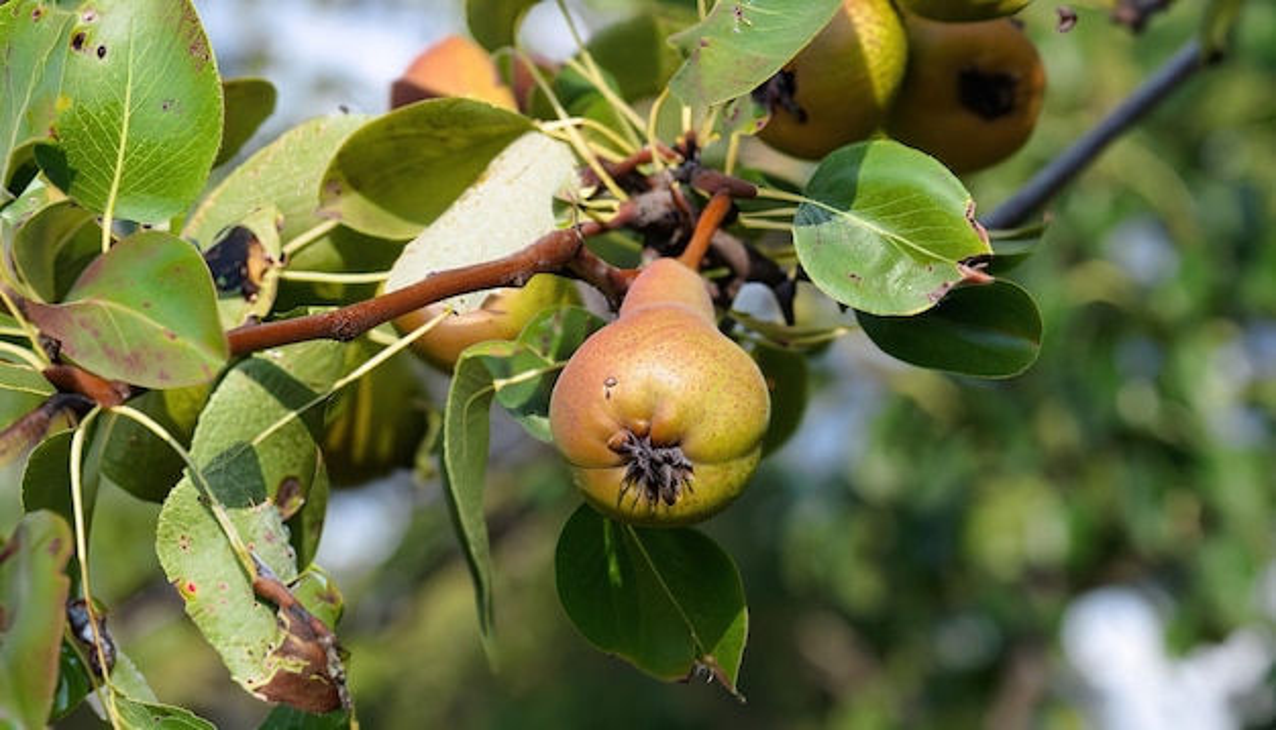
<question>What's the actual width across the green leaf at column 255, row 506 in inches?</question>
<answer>1.6 in</answer>
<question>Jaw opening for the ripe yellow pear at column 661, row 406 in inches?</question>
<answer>2.1 in</answer>
